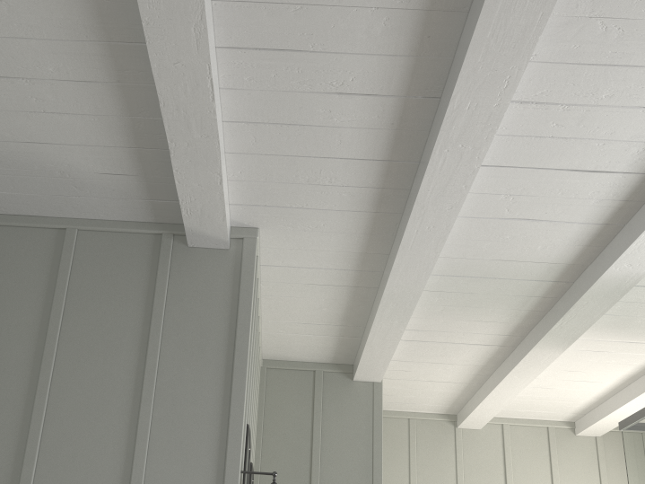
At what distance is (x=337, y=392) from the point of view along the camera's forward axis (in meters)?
4.80

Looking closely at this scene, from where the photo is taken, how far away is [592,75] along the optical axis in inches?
92.8

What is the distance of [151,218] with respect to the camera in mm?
3220

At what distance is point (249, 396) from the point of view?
3372 millimetres

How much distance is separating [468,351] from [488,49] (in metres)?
2.71

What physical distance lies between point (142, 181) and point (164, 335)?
602mm

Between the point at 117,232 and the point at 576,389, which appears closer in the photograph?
the point at 117,232

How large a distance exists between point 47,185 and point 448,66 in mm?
1593

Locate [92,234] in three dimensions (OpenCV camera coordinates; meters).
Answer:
(-0.95, -0.03, 3.22)

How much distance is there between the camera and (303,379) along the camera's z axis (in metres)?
4.82

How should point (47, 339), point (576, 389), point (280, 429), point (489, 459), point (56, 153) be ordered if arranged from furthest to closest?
point (489, 459), point (576, 389), point (280, 429), point (47, 339), point (56, 153)

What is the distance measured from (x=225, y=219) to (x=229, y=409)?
0.72 m

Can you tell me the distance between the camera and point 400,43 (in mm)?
2248

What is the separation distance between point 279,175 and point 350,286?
1044 millimetres

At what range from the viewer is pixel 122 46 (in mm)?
2271

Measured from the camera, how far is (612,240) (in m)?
3.27

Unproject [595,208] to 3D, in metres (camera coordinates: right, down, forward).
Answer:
(1.01, -0.12, 3.05)

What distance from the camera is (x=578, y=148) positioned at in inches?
106

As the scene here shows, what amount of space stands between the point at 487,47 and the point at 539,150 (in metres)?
0.69

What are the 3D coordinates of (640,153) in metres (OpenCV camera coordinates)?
(1.04, -0.29, 2.71)

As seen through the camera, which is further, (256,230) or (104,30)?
(256,230)

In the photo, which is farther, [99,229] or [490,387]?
[490,387]

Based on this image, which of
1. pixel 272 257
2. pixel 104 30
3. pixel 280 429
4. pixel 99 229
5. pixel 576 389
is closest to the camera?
pixel 104 30
